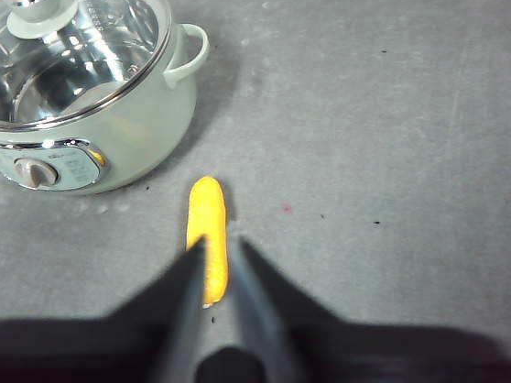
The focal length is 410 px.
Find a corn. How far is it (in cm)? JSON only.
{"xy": [206, 219], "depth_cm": 39.6}
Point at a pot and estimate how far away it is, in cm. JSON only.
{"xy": [146, 139], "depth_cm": 41.2}
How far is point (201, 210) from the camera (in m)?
0.403
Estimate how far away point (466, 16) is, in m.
0.541
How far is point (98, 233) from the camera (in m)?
0.442
